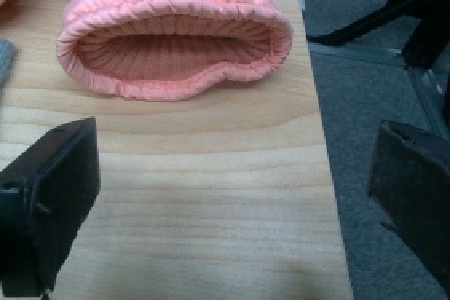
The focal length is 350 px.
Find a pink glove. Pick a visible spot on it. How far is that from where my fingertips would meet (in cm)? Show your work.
Where the fingertips would meet: pixel (226, 142), depth ≈ 11.2 cm
Pink glove: pixel (174, 26), depth ≈ 13.5 cm
Ahead = object depth - fingertip depth = 13.5 - 11.2 = 2.3 cm
Right of the fingertips ≈ -1.8 cm
Down from the fingertips ≈ -4.4 cm
Straight-line distance = √(ahead² + right² + down²) = √(2.3² + (-1.8)² + (-4.4)²) = 5.3 cm
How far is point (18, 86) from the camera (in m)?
0.16
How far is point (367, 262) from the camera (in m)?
0.74
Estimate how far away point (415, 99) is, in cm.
109.2
